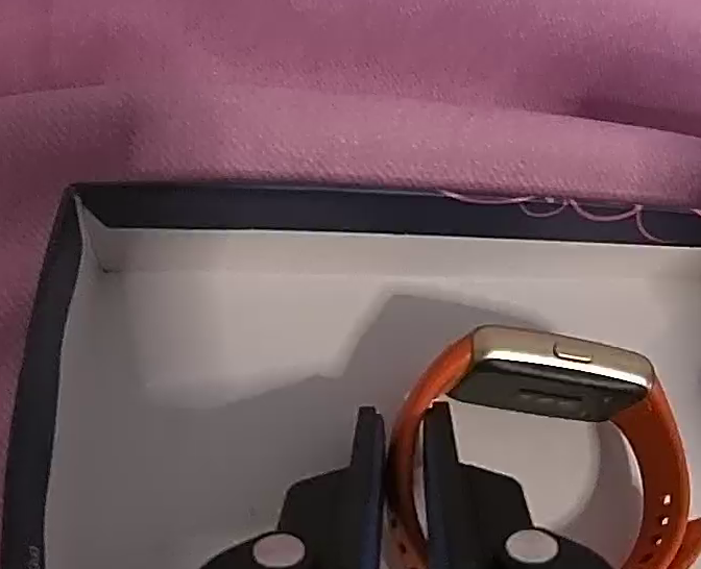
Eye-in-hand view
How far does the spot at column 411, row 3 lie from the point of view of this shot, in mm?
Estimated at 187 millimeters.
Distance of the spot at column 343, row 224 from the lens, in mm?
The spot at column 343, row 224 sits about 140 millimeters away.
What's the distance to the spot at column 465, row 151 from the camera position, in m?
Roughly 0.153 meters.
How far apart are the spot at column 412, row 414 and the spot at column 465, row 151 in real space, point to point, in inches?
About 2.7 inches, straight-line.
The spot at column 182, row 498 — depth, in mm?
Roughly 120 millimeters.
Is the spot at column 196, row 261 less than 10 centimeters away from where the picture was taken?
no
